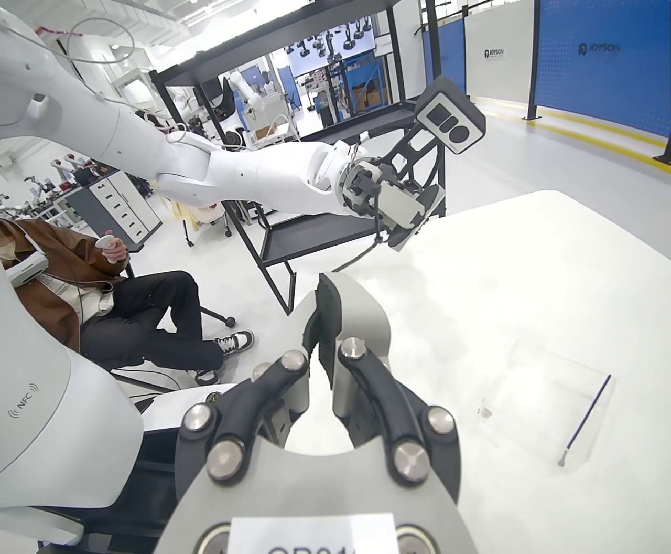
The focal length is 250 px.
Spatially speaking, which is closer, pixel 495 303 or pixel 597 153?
pixel 495 303

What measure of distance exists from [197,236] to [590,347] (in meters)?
2.42

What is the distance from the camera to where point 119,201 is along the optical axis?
7.181 ft

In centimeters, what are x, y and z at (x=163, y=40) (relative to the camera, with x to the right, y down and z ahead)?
(-249.3, -339.9, 359.4)

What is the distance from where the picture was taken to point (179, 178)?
417mm

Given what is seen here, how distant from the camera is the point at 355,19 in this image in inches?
28.72

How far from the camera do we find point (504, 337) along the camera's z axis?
1.062 ft

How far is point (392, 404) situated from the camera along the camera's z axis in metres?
0.07

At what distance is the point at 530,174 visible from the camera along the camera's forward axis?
144.4cm

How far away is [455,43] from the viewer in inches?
93.27

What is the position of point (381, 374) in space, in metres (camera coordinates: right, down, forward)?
(0.016, 0.032, 0.074)

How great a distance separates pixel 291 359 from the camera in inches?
3.25

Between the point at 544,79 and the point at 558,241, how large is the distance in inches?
86.52

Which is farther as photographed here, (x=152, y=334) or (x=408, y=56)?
(x=408, y=56)

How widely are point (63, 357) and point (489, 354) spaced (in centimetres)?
54.4

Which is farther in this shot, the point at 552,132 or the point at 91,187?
the point at 91,187

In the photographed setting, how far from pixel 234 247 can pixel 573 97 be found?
8.358 feet
